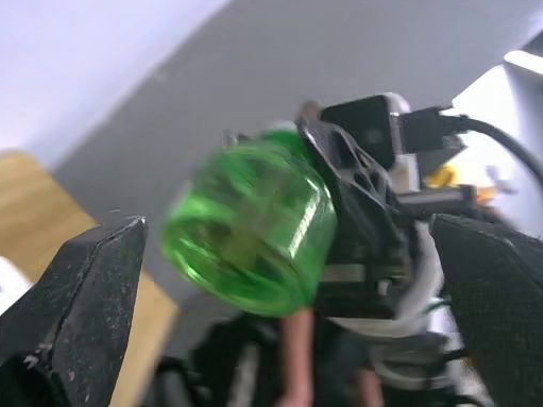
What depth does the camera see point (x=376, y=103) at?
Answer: 199 mm.
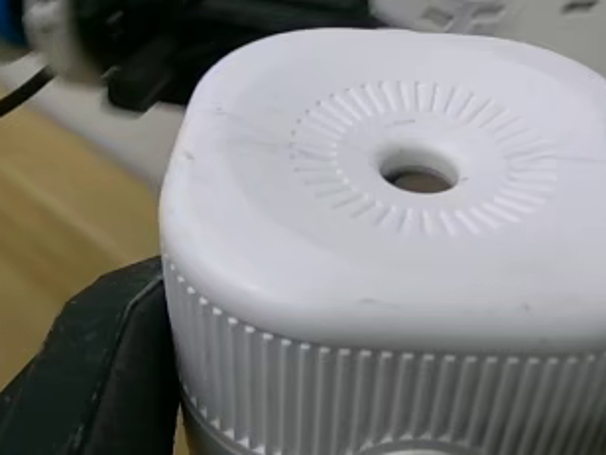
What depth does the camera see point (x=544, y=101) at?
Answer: 97 mm.
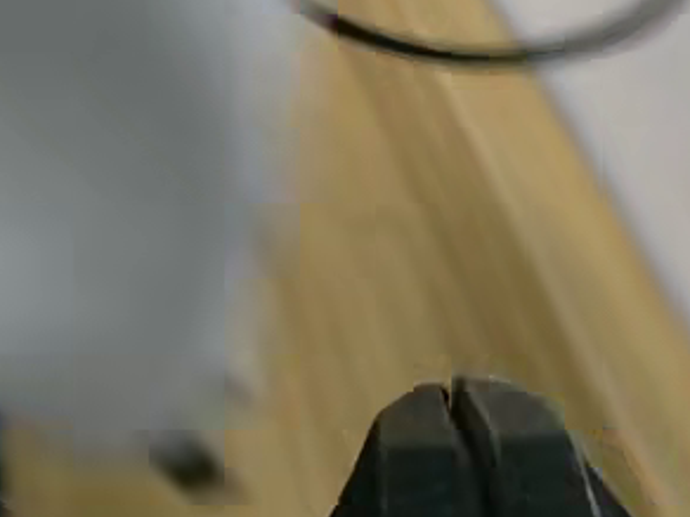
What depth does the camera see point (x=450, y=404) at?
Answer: 87 mm.
